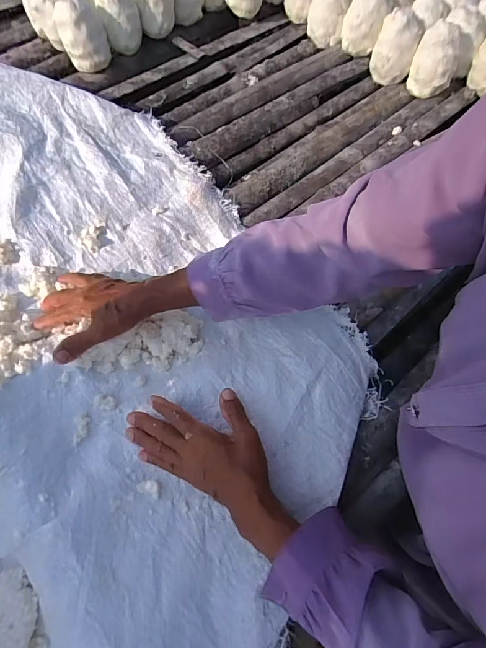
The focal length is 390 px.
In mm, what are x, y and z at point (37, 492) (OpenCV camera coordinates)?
(-220, 181, 421)

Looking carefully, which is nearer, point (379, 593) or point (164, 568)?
point (379, 593)

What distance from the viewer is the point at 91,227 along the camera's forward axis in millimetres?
612

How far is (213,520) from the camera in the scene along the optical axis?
0.432 m

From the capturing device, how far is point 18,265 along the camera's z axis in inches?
23.12

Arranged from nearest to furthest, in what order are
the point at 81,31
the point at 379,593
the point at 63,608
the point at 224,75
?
the point at 379,593, the point at 63,608, the point at 81,31, the point at 224,75

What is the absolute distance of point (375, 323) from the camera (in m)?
0.545

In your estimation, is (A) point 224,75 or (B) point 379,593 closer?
(B) point 379,593

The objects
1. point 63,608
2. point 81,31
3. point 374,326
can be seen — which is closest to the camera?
point 63,608

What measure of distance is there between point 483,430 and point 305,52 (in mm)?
811

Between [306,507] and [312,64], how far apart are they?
766 mm

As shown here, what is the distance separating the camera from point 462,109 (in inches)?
29.12

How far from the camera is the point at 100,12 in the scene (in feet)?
2.289

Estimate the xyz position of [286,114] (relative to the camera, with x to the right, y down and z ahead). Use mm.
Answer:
(78, -378, 712)

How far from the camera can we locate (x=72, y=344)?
1.523 feet

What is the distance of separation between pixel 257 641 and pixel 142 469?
7.96 inches

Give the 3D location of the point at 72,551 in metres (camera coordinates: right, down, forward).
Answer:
(-0.170, 0.226, 0.393)

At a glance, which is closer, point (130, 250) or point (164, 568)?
point (164, 568)

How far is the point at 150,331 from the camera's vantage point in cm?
52.1

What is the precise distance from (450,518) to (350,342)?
26.6 centimetres

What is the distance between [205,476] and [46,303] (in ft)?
1.047

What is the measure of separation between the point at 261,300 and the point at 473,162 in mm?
239

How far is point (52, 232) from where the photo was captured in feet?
1.964
